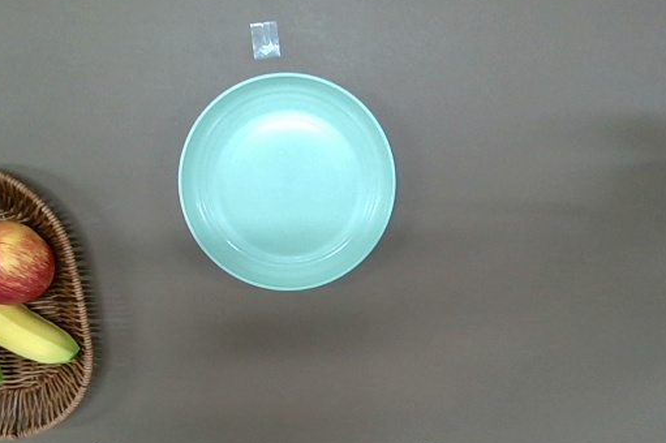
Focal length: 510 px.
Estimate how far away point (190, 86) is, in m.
0.46
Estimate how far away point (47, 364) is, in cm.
52.1
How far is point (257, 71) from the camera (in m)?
0.46
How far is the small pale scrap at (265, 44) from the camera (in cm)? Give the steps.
True size ≈ 3.0 cm
Opposite edges: (263, 22), (267, 57)
Size in pixels = √((267 - 263)² + (57 - 22)²) = 35 px
Depth = focal length · true size / size in pixels = 510 · 3.0 / 35 = 43.7 cm
